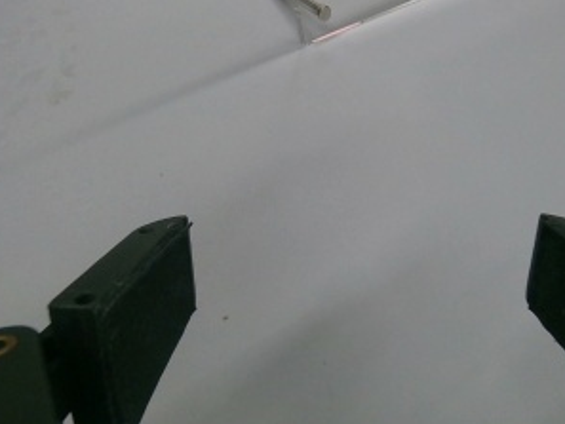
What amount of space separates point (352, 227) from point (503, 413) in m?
0.081

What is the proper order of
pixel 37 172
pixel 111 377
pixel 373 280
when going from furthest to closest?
1. pixel 37 172
2. pixel 373 280
3. pixel 111 377

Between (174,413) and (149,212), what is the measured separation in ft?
0.274

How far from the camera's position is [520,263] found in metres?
0.145

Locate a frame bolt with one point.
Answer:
(299,2)

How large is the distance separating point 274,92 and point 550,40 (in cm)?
15.2

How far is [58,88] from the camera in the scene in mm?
241

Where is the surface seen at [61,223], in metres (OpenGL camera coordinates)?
(-0.095, -0.005, -0.186)

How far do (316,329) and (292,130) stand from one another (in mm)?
98

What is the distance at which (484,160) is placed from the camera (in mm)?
173

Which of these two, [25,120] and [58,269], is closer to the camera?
[58,269]

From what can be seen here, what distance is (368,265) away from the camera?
0.154 m

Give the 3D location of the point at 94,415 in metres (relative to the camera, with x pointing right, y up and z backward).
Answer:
(-0.029, -0.032, -0.067)

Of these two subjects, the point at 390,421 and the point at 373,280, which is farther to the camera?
the point at 373,280

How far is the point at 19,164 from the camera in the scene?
8.30 inches

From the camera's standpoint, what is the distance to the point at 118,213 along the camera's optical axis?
18.5cm

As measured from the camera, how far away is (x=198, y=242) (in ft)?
0.562

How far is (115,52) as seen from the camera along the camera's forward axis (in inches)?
10.02
